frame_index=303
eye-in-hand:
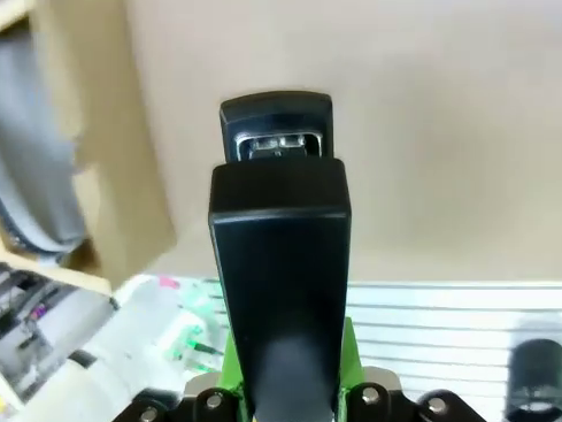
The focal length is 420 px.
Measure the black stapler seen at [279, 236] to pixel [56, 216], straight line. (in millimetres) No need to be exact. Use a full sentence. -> The 3D distance between the black stapler seen at [279, 236] and pixel [56, 216] comes to 315mm.
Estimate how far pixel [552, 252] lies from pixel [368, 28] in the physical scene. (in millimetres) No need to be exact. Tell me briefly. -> The real-world distance between pixel [368, 28] and pixel [552, 252] is approximately 180mm.
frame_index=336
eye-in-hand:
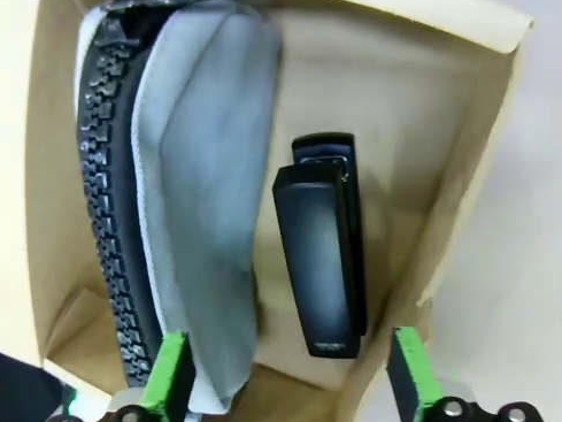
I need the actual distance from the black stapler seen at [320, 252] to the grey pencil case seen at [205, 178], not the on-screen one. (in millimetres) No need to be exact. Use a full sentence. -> Between the black stapler seen at [320, 252] and the grey pencil case seen at [205, 178], the distance is 60mm.
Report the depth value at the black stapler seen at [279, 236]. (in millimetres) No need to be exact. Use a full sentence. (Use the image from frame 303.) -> The z-distance from the camera to the black stapler seen at [279, 236] is 87mm.
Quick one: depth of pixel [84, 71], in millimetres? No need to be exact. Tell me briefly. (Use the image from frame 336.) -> In camera coordinates, pixel [84, 71] has a depth of 138mm.
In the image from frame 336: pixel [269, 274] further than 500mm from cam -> nope
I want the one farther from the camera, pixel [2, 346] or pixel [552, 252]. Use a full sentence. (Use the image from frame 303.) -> Between pixel [2, 346] and pixel [552, 252], the more distant from the lens is pixel [2, 346].
